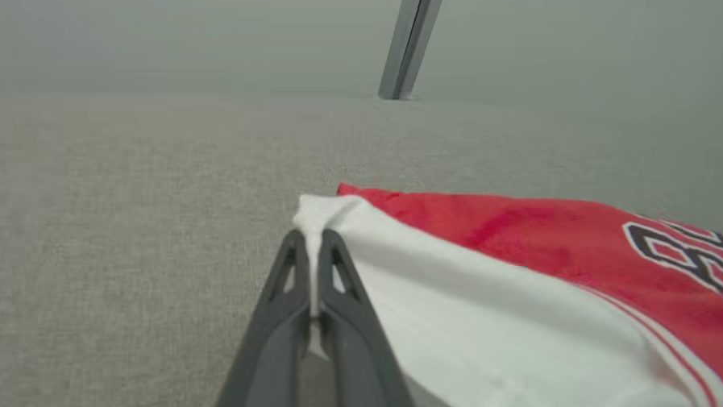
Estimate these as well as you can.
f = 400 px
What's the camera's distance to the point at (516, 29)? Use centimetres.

68.9 centimetres.

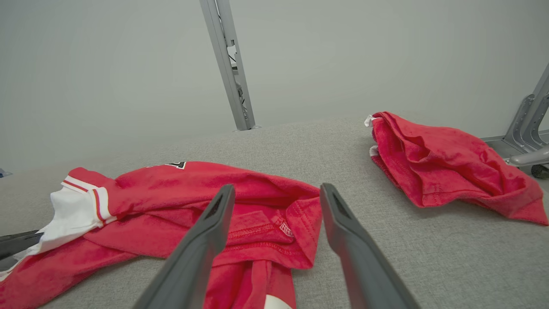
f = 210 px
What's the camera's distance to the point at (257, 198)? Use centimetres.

20.0 centimetres.

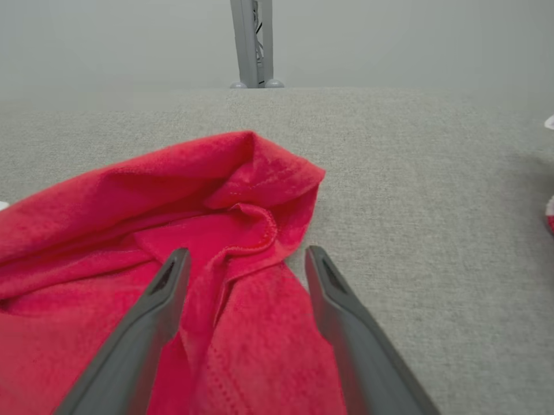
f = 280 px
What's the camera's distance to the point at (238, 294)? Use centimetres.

11.9 centimetres.

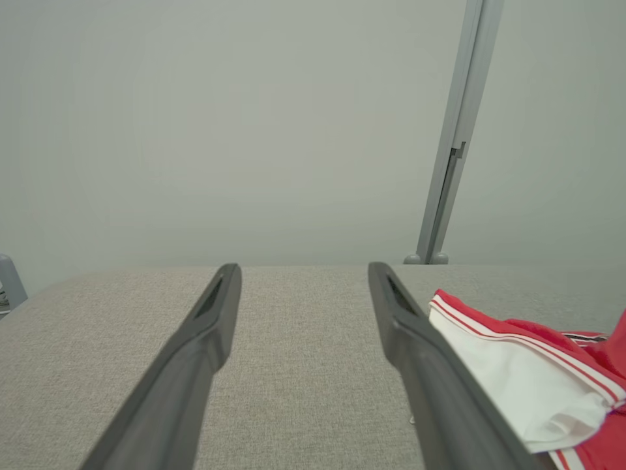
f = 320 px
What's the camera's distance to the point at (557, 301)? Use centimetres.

37.8 centimetres.

